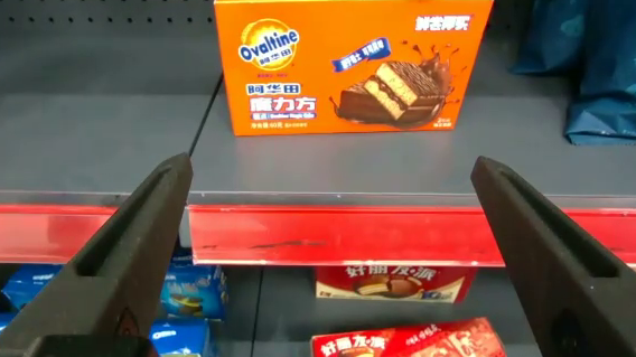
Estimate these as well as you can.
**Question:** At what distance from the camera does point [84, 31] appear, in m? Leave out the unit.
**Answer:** 0.469

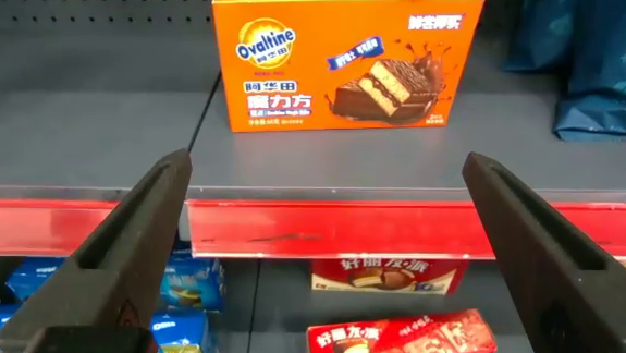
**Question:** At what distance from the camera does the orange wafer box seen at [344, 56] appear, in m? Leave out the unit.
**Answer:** 0.303

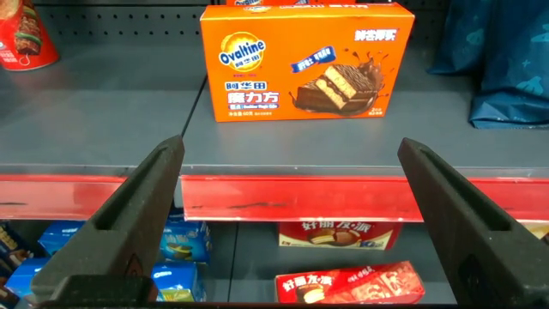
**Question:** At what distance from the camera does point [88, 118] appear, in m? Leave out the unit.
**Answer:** 0.307

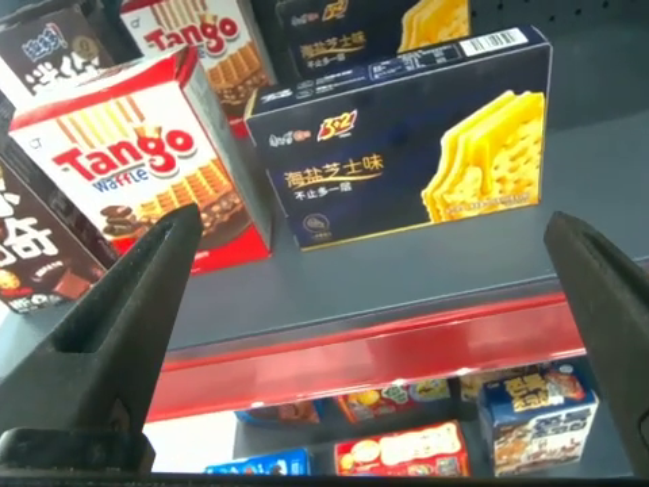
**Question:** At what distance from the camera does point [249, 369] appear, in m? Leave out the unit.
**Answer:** 0.269

